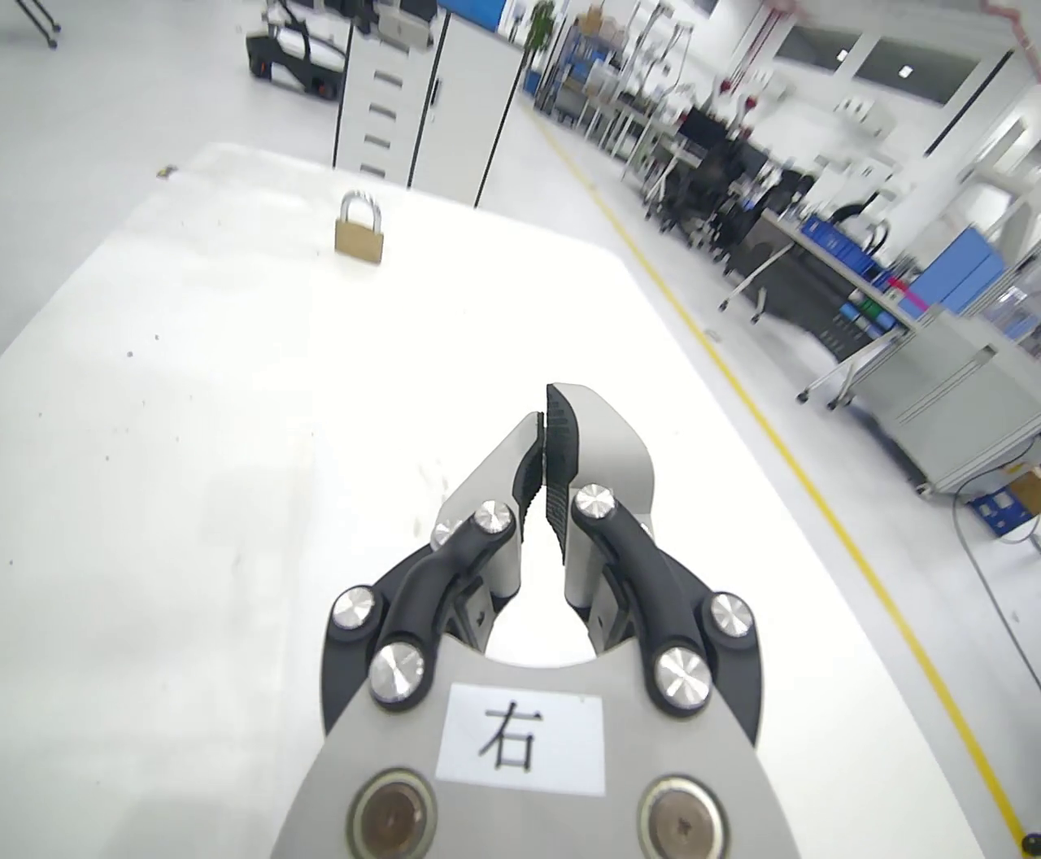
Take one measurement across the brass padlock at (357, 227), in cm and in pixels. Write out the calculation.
True size: about 4.4 cm
Edges: (335, 226), (380, 228)
Size in the image = sqrt((380 - 335)^2 + (228 - 226)^2) = 45 px
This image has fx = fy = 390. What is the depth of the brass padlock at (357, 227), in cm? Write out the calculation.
Distance from the camera = focal length * true size / size in the image = 390 * 4.4 / 45 = 38.1 cm
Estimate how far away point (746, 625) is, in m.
0.07
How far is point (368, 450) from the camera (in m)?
0.25
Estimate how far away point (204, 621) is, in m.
0.16
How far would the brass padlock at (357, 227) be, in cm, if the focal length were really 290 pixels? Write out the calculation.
Distance from the camera = focal length * true size / size in the image = 290 * 4.4 / 45 = 28.4 cm
